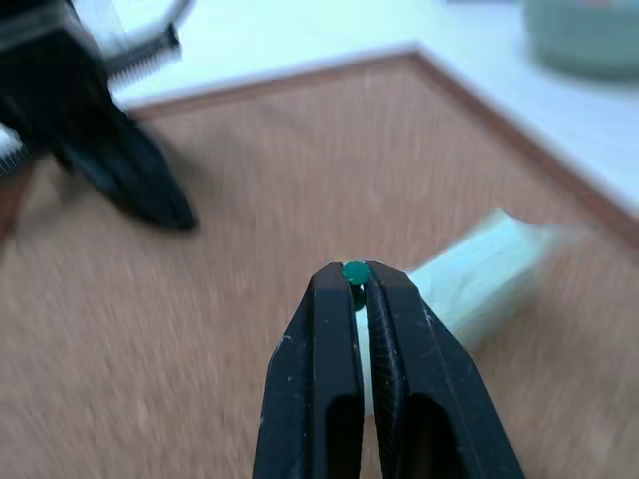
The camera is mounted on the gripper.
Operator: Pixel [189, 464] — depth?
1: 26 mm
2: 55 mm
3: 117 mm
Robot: 3
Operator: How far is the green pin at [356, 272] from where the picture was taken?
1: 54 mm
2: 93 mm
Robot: 2
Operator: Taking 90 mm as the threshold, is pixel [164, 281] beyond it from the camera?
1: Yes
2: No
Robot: 1
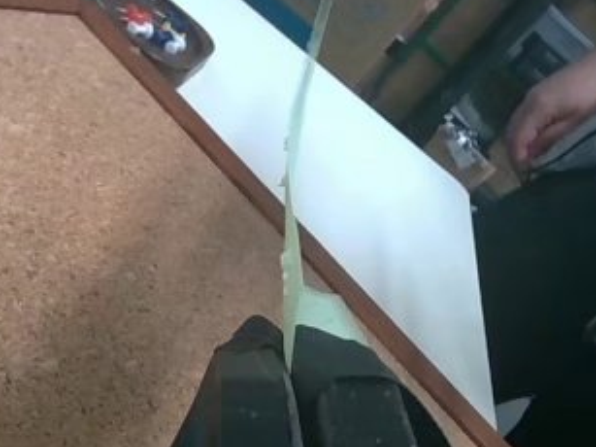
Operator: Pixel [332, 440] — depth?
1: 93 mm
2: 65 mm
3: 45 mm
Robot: 2
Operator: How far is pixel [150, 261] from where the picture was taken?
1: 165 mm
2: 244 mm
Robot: 2
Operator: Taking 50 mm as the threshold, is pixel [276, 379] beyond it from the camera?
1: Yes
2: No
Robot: 1
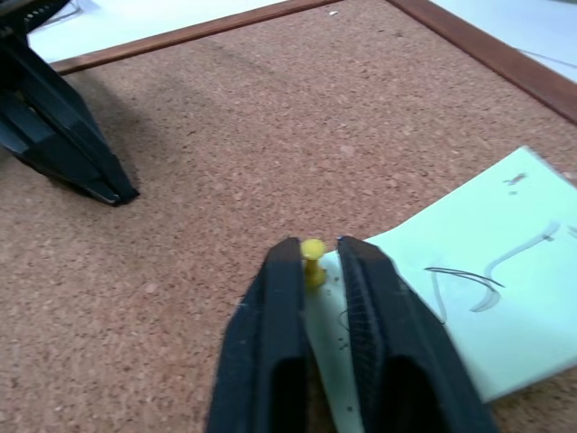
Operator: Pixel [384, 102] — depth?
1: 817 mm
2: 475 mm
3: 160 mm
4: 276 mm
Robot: 3
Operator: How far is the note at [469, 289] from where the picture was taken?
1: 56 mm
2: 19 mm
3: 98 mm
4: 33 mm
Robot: 3
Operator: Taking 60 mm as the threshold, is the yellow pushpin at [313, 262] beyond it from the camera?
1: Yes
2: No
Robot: 1
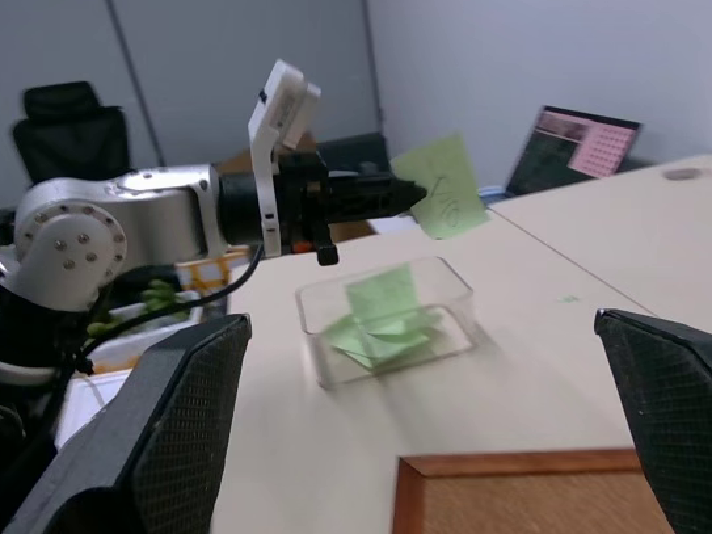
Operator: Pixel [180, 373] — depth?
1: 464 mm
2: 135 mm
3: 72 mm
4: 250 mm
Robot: 3
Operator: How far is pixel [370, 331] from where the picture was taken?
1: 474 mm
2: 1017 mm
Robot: 1
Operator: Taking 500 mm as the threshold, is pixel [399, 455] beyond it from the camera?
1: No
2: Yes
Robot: 1
